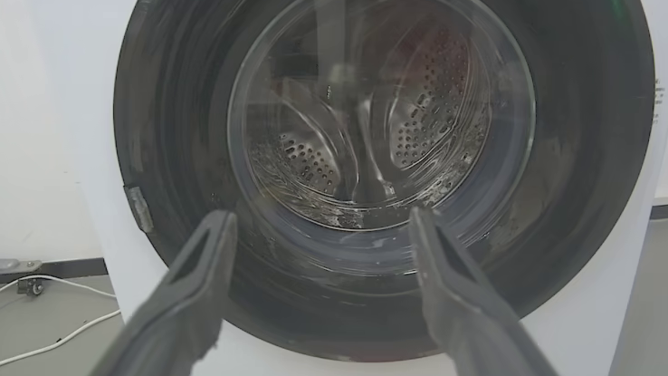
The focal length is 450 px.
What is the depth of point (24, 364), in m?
0.894
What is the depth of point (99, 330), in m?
0.974
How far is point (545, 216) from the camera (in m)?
0.457
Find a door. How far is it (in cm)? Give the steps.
Position in the image: (181, 127)
Endpoints: (114, 121), (651, 121)
Size in the image = 651 - 114 = 537 px
True size: about 48.6 cm
Distance = focal length * true size / size in the image = 450 * 48.6 / 537 = 40.7 cm
